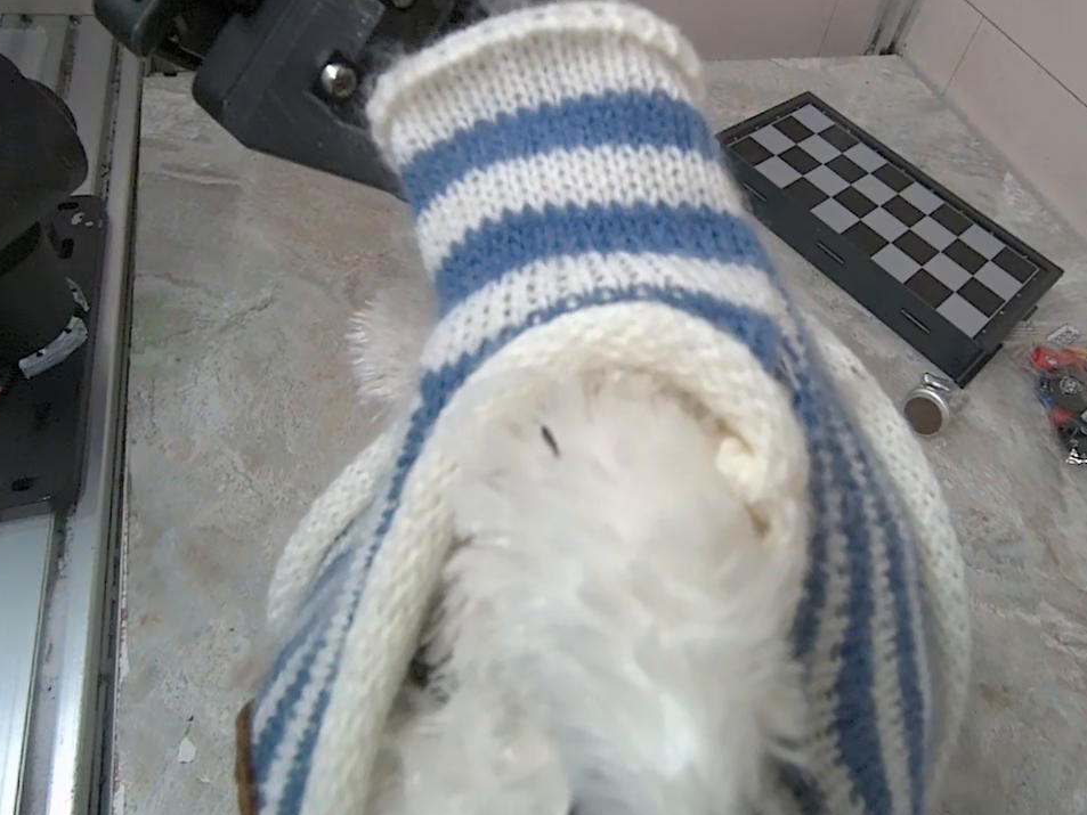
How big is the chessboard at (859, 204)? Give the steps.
Actual span ≈ 24.4 cm
Opposite edges: (753, 117), (1011, 329)
Span in pixels = sqrt((1011 - 753)^2 + (329 - 117)^2) = 334 px
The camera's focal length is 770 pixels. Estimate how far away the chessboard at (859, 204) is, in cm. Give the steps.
Depth = focal length * actual span / span in pixels = 770 * 24.4 / 334 = 56.3 cm
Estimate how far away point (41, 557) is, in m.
0.339
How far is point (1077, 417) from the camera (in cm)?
49.4
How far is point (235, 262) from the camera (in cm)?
47.0
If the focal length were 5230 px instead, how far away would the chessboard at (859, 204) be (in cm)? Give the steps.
Depth = focal length * actual span / span in pixels = 5230 * 24.4 / 334 = 382.1 cm
